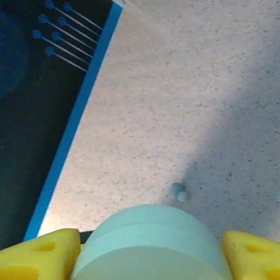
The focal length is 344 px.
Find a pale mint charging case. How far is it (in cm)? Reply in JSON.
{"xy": [151, 257], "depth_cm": 7.0}
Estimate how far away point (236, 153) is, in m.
0.380
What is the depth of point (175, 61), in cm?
53.4
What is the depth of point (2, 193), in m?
0.675
